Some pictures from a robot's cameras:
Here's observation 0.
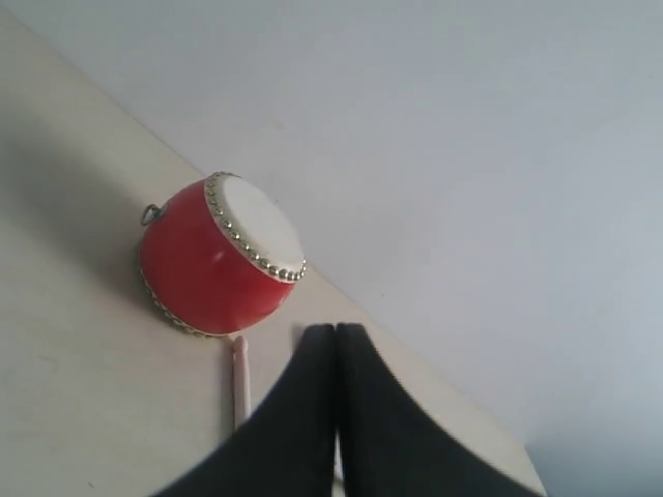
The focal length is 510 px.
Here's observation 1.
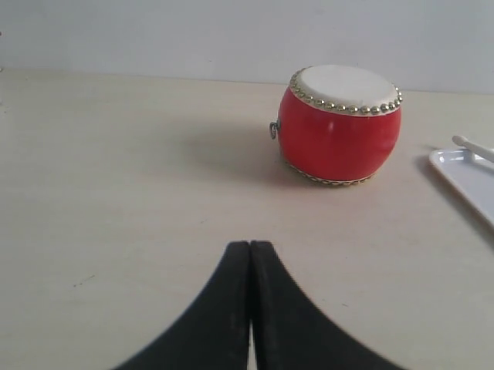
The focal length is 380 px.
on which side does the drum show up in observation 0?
left
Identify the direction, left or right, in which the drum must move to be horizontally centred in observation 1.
left
